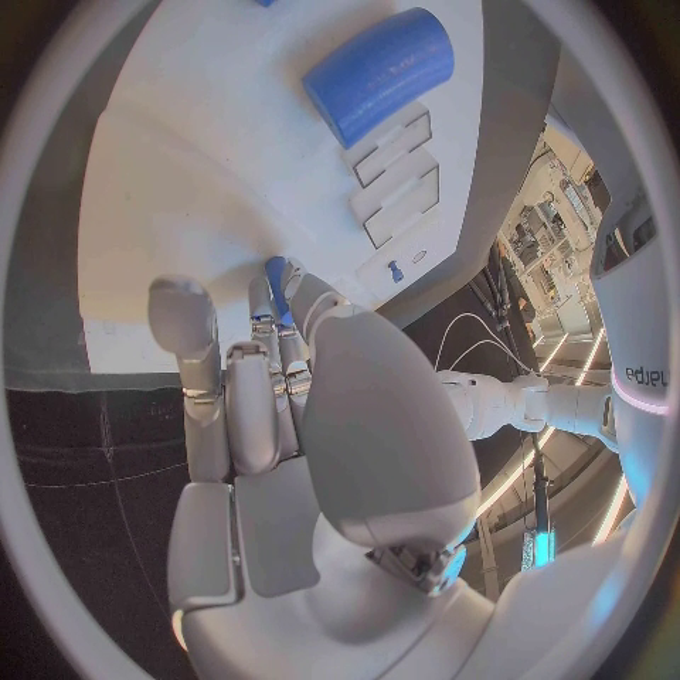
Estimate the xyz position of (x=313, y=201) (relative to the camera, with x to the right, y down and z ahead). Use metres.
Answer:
(-0.013, -0.075, 0.118)

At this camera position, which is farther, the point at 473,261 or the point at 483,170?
the point at 473,261

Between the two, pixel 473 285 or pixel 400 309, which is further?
pixel 473 285

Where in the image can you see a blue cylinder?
[378, 72]

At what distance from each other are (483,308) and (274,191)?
82.3 cm

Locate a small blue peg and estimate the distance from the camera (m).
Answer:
(278, 274), 0.126 m

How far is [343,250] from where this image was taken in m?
0.175

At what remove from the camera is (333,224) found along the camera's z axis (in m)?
0.142

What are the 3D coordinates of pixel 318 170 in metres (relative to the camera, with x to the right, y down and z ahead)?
(-0.009, -0.082, 0.100)

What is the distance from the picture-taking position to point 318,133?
80mm

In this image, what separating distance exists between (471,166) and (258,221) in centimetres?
20.2

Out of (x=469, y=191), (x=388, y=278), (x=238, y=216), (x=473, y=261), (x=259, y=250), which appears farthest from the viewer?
(x=473, y=261)

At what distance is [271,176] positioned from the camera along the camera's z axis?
0.090m

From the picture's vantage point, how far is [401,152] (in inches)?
3.65

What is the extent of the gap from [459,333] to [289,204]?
75.7cm

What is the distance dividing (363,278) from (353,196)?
0.114 metres

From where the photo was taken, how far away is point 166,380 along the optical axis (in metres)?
0.224

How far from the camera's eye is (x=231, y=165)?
7.4 centimetres

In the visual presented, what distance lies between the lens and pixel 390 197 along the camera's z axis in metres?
0.118
